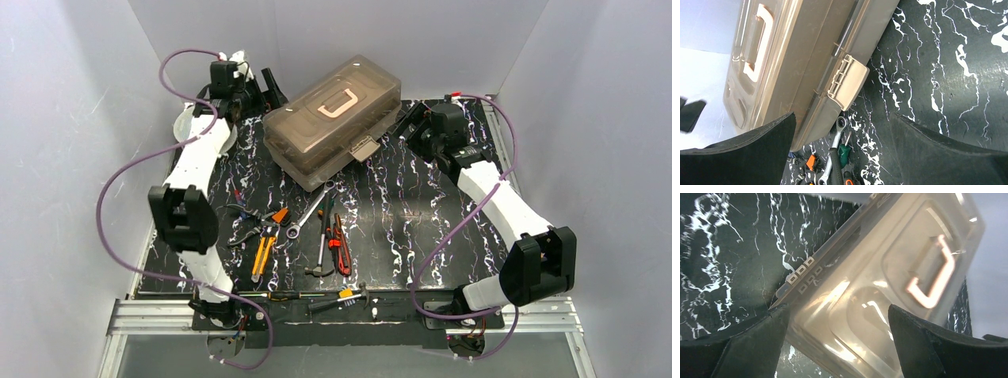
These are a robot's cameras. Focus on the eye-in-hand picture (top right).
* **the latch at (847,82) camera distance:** 30.0cm.
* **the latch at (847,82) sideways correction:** Right 0.9cm.
